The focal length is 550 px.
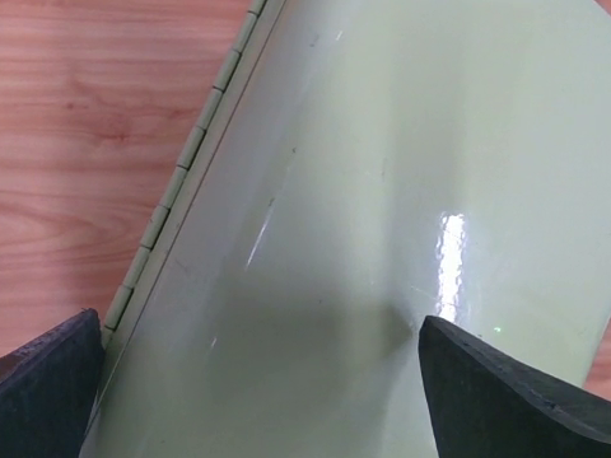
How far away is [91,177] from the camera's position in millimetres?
311

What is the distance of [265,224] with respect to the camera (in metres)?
0.137

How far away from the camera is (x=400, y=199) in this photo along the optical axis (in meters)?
0.152

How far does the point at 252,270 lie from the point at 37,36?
24.8cm

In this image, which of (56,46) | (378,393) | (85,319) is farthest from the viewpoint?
(56,46)

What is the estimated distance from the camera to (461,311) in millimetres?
163

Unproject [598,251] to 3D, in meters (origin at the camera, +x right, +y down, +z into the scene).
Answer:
(0.096, 0.008, 0.186)

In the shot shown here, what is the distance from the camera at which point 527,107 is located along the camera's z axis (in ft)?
0.552

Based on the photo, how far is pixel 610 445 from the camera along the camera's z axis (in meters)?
0.071

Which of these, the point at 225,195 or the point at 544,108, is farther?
the point at 544,108

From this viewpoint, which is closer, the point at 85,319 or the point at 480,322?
the point at 85,319

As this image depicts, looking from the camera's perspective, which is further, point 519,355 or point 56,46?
point 56,46

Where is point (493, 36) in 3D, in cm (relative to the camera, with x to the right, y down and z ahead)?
(5.2, -5.4, 16.1)

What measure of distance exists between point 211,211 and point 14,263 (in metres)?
0.216

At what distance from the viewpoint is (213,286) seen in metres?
0.133

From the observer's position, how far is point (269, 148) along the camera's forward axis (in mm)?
138

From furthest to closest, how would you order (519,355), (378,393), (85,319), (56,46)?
(56,46), (519,355), (378,393), (85,319)

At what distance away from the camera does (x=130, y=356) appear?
132 millimetres

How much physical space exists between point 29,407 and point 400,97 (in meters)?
0.115

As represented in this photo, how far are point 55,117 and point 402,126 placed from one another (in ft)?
0.761

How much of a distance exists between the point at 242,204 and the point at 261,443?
0.203 feet

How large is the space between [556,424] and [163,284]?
0.298 feet

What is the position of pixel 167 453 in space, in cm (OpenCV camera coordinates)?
(-3.4, 5.5, 13.0)
